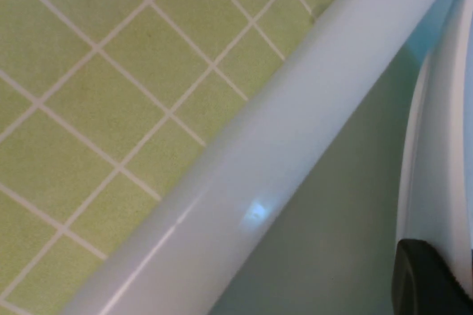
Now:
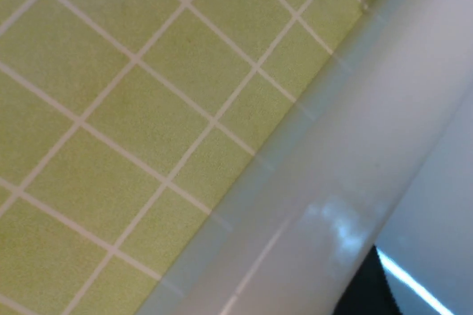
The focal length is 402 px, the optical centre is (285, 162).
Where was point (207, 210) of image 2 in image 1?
[157, 198]
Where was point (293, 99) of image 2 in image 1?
[245, 98]
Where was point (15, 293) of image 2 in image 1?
out of view
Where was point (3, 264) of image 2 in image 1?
out of view
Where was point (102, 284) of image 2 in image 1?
[49, 262]
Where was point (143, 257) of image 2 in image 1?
[92, 237]
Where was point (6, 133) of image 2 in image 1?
out of view
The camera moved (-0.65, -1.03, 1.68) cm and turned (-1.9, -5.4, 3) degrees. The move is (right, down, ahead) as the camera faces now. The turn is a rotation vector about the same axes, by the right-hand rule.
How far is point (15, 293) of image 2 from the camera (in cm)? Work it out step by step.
Same point in image 1: out of view, so can't triangulate
Depth by eye ≈ 17.7 cm
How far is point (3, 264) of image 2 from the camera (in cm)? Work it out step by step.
Same point in image 1: out of view, so can't triangulate
Depth by eye ≈ 17.5 cm
